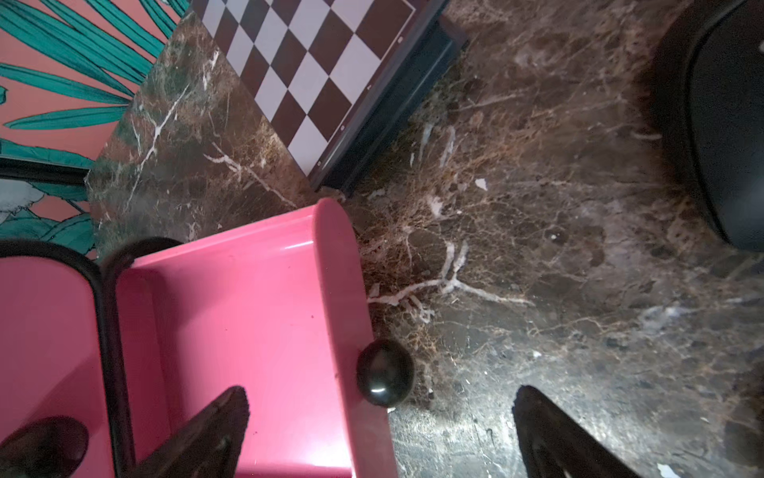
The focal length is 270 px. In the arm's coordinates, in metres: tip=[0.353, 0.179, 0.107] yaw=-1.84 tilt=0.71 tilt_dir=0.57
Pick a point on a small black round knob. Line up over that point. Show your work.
Small black round knob: at (388, 387)
Going straight down, the gripper lands at: (457, 328)
Error right in the picture ≈ -0.014 m
Error up in the picture ≈ -0.013 m
Picture right, in the arm's axes = (cos(yaw), sin(yaw)) = (cos(-1.84), sin(-1.84)) = (-0.266, -0.964)
Picture up, in the arm's axes = (-sin(yaw), cos(yaw)) = (0.964, -0.266)
Move = error right · picture right + error up · picture up = -0.014 · (-0.266, -0.964) + (-0.013) · (0.964, -0.266) = (-0.009, 0.017) m
Goal = tip + move = (0.353, 0.179) + (-0.009, 0.017) = (0.344, 0.196) m
Length of the move = √((-0.009)² + 0.017²) = 0.019 m
Lined up to begin with (within 0.02 m)? 0.019 < 0.02, so yes
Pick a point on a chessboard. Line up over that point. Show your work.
Chessboard: at (308, 52)
Going straight down, the gripper lands at: (457, 328)
Error right in the picture ≈ -0.089 m
Error up in the picture ≈ 0.171 m
Picture right, in the arm's axes = (cos(yaw), sin(yaw)) = (cos(-1.84), sin(-1.84)) = (-0.266, -0.964)
Picture up, in the arm's axes = (-sin(yaw), cos(yaw)) = (0.964, -0.266)
Move = error right · picture right + error up · picture up = -0.089 · (-0.266, -0.964) + 0.171 · (0.964, -0.266) = (0.189, 0.040) m
Goal = tip + move = (0.353, 0.179) + (0.189, 0.040) = (0.542, 0.219) m
Length of the move = √(0.189² + 0.040²) = 0.193 m
Lined up to begin with (within 0.02 m)? 0.193 ≥ 0.02, so no
